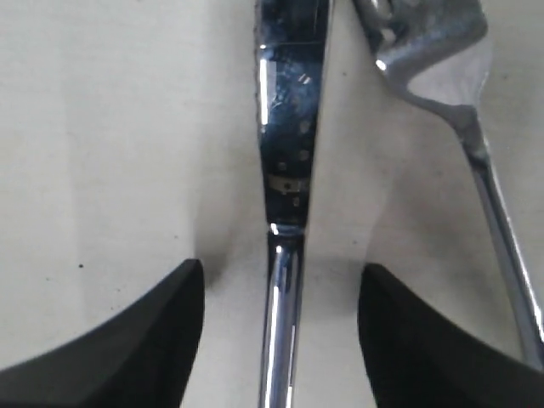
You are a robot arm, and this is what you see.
(1) How far from the camera would you say point (495,182) is?
Solution: 0.111 m
(2) Point (497,204) is how far from the camera?
Solution: 0.113 m
(3) For this image, determine the depth of point (186,231).
Solution: 0.128 m
(4) Need the closer of point (170,307) and point (110,287) to the camera.
Solution: point (170,307)
(5) distance point (409,359) and point (170,307)
Solution: 0.049 m
(6) Where along the depth axis is point (268,61), counting from the camera?
Solution: 0.102 m
(7) What's the z-distance of point (409,359) from the camera?
Solution: 0.081 m
